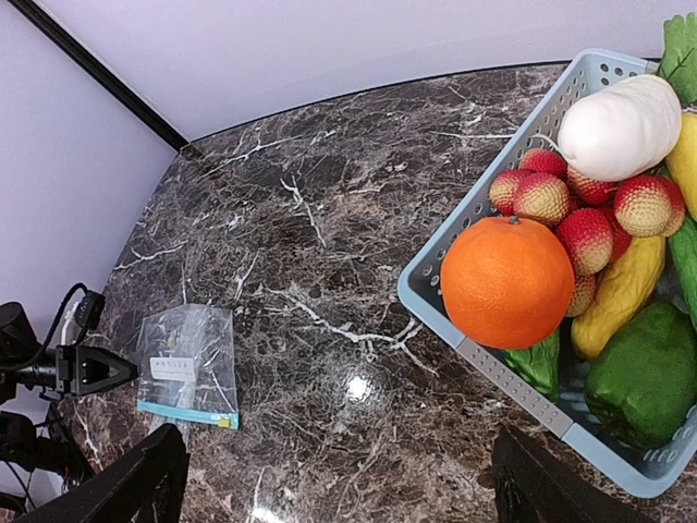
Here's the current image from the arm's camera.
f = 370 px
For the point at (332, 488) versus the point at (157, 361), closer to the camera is the point at (332, 488).
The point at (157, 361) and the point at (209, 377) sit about 10.9 cm from each other.
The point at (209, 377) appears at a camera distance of 37.4 cm.
